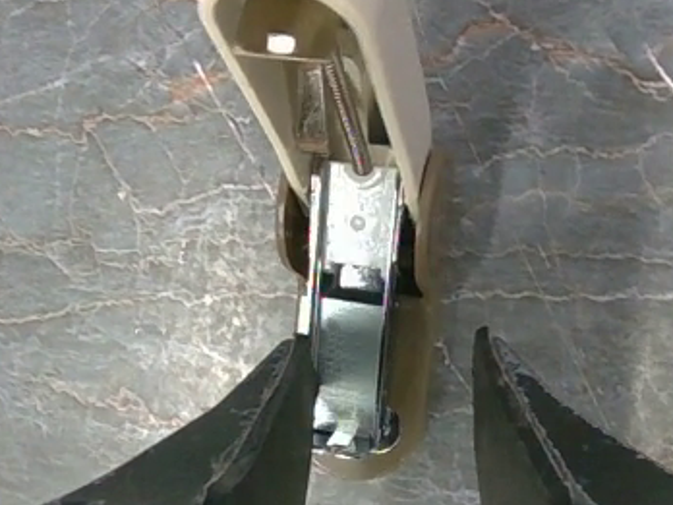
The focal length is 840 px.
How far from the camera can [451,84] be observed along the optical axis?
0.529 ft

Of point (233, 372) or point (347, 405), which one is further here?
point (233, 372)

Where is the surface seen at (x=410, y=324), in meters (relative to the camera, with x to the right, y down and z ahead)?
(0.014, 0.013, 0.154)

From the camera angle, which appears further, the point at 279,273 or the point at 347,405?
the point at 279,273

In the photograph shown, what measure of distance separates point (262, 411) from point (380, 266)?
44mm

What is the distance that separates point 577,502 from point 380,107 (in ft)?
0.202

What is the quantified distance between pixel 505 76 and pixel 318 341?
6.2 centimetres

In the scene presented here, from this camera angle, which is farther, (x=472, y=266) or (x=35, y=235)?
(x=35, y=235)

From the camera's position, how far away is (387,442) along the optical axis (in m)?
0.158

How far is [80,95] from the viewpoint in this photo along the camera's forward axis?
0.589ft

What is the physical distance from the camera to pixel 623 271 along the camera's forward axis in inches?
6.17

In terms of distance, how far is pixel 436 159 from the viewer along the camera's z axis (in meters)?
0.147

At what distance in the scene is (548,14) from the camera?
15.6 centimetres

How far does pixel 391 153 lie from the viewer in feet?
0.449

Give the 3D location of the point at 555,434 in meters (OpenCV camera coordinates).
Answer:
(0.026, 0.021, 0.096)

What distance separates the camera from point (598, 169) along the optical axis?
0.156 meters

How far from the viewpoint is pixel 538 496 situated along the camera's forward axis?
0.257ft

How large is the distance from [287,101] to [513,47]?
0.058 meters

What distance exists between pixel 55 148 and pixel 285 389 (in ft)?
0.309

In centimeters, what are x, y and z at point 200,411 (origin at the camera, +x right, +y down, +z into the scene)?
(-2.8, 3.4, 17.9)

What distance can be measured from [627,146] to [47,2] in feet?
0.401
